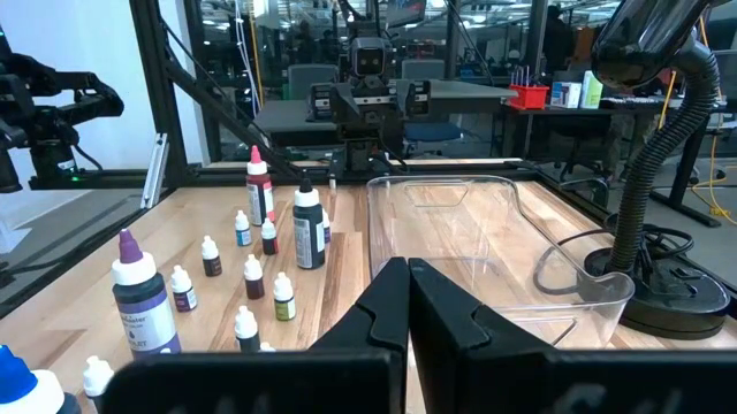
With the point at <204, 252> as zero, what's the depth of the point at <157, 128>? 29.4 centimeters
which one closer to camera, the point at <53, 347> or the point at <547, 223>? the point at <53, 347>
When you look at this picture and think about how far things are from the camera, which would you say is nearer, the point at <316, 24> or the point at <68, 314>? the point at <68, 314>
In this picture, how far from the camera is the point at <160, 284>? 29.8 centimeters
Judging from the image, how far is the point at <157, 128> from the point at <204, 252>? 42.7 centimeters
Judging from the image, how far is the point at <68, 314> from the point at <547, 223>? 59.5 centimeters
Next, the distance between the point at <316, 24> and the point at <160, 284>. 323.7 centimeters
